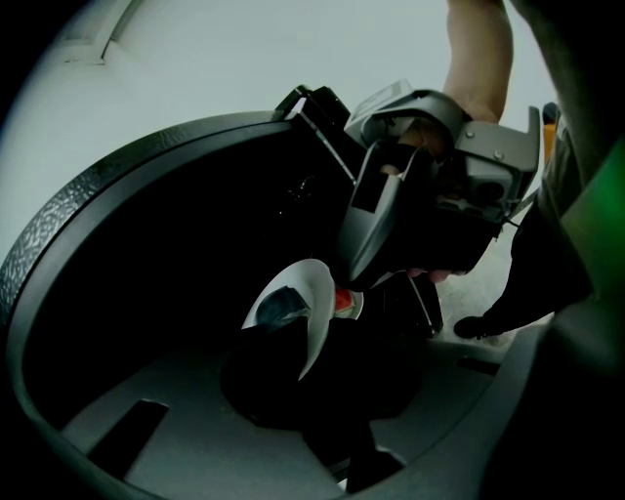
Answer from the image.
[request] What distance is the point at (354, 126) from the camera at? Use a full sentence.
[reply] The distance between the camera and the point at (354, 126) comes out to 9.1 cm.
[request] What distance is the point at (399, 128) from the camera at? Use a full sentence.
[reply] The distance between the camera and the point at (399, 128) comes out to 8.1 cm.
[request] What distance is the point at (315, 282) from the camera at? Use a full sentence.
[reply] The distance between the camera and the point at (315, 282) comes out to 13.1 cm.
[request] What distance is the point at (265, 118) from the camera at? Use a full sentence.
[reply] The distance between the camera and the point at (265, 118) comes out to 11.2 cm.
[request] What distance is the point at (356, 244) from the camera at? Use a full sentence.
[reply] The distance between the camera and the point at (356, 244) comes out to 8.8 cm.
